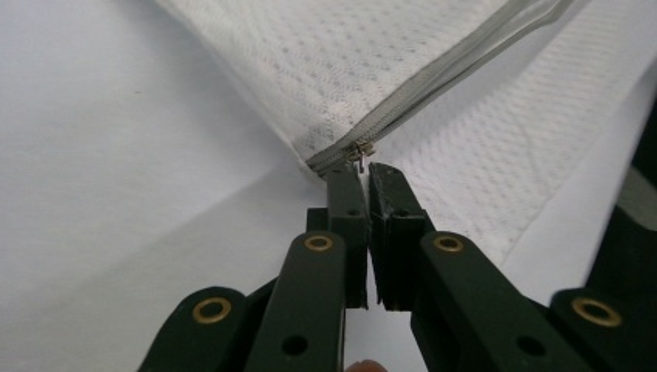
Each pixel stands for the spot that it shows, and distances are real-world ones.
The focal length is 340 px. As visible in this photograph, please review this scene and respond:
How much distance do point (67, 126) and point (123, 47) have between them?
41 mm

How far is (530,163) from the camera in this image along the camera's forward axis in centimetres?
19.4

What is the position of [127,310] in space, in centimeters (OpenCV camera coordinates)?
(-6.2, 3.8, 10.3)

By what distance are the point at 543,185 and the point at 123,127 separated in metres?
0.21

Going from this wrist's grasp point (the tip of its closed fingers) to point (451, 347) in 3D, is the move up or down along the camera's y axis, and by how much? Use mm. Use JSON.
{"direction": "down", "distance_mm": 29}

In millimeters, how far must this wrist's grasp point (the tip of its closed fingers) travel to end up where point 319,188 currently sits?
24

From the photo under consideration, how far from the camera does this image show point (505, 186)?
0.593 ft

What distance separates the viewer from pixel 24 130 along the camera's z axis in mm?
114

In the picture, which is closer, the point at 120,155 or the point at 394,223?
the point at 394,223

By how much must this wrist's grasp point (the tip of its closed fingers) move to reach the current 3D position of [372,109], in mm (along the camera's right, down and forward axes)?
(9, -34, 30)

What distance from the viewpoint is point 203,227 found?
0.12 m

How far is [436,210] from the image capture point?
0.535 feet

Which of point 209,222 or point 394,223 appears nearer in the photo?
point 394,223

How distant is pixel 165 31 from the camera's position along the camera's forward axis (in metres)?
0.15

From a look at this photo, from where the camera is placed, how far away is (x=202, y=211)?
0.400ft

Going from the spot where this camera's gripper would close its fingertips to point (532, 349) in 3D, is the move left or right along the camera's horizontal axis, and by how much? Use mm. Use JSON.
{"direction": "right", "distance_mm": 20}

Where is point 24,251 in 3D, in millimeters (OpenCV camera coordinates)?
(-92, 20, 100)

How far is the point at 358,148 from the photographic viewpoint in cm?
13.0

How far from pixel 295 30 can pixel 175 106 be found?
68mm

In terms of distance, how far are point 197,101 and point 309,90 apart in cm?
4.7

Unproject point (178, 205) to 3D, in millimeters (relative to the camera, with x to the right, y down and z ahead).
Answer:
(-54, 7, 120)

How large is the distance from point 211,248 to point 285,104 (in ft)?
0.22

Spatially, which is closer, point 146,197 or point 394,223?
point 394,223

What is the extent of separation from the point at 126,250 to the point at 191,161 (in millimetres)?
38

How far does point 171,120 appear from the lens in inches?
5.21

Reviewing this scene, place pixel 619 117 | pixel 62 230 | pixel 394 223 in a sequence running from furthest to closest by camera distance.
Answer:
pixel 619 117
pixel 62 230
pixel 394 223

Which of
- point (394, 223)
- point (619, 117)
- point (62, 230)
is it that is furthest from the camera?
point (619, 117)
